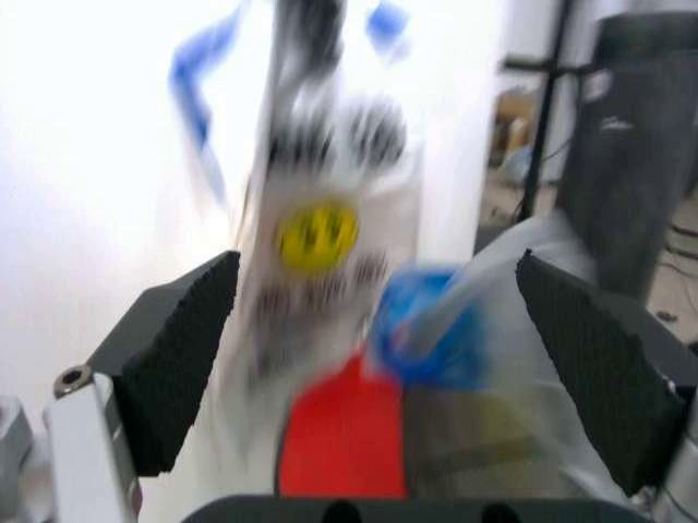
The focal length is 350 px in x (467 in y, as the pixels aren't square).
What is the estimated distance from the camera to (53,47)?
27.8 centimetres

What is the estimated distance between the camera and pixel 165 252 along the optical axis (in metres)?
0.36

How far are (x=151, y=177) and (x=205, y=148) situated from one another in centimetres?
5.8

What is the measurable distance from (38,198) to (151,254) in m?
0.09

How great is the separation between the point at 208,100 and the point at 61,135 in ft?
0.39

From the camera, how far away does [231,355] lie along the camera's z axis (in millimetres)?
384

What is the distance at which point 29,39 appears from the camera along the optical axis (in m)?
0.27

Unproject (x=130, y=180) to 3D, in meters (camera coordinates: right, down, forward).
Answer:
(-0.202, -0.059, 0.329)

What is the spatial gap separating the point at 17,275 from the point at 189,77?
0.627 ft

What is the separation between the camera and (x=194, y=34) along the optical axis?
351mm

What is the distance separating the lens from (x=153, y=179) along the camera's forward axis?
0.34m

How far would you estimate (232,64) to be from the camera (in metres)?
0.34

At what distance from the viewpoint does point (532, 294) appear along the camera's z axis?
117mm

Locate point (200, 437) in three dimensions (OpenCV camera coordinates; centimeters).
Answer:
(-15.2, 13.4, 36.4)

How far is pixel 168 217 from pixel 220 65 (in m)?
0.12

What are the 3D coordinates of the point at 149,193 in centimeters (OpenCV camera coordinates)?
(-19.1, -5.1, 34.1)

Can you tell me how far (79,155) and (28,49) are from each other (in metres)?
0.06

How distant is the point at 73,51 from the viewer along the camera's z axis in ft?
0.94
